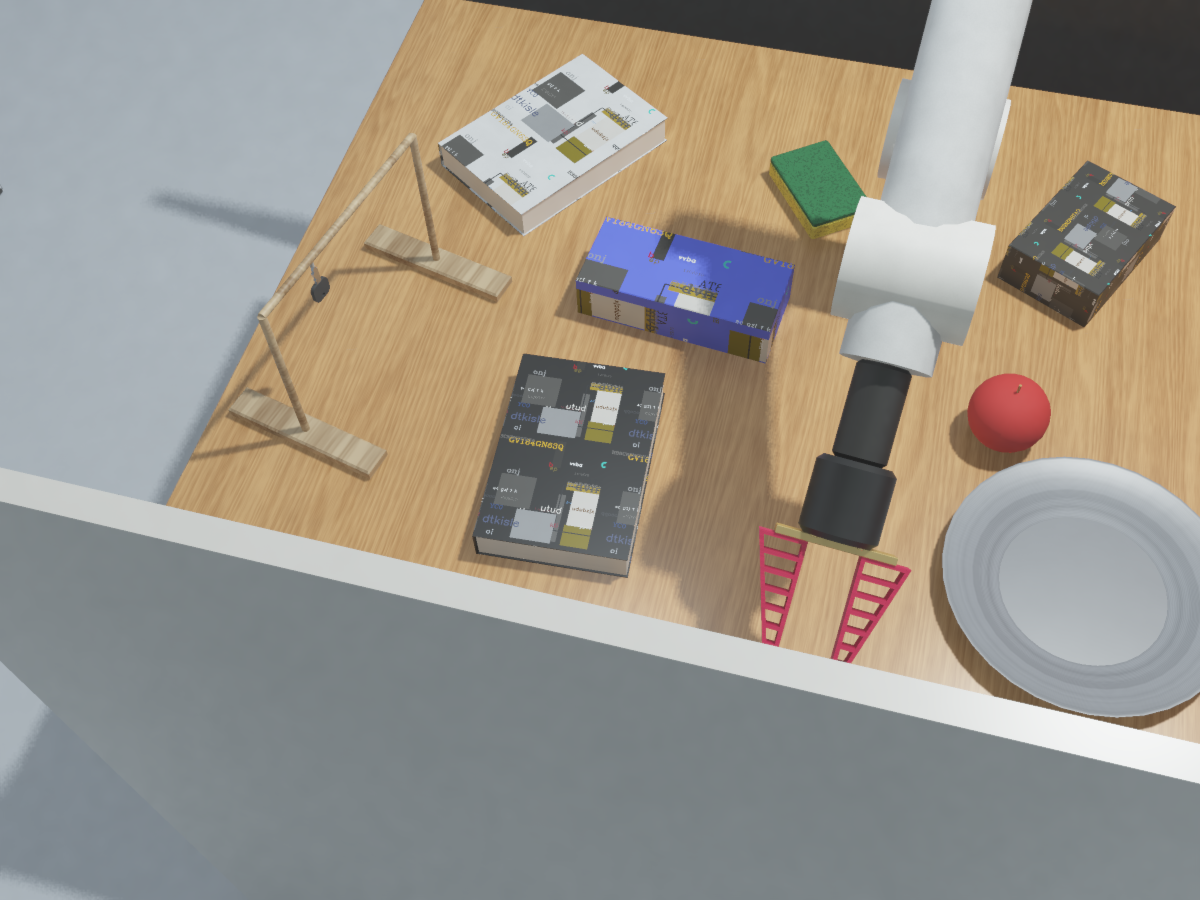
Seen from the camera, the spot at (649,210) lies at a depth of 1.37 m.
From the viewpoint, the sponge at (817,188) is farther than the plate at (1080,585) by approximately 0.23 m.
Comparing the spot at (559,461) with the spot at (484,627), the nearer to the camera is the spot at (484,627).
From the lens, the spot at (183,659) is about 0.88 m away.
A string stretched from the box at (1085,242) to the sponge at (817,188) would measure 0.27 m.
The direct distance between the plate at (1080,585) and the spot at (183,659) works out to 0.74 m.
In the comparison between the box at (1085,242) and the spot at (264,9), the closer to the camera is the box at (1085,242).
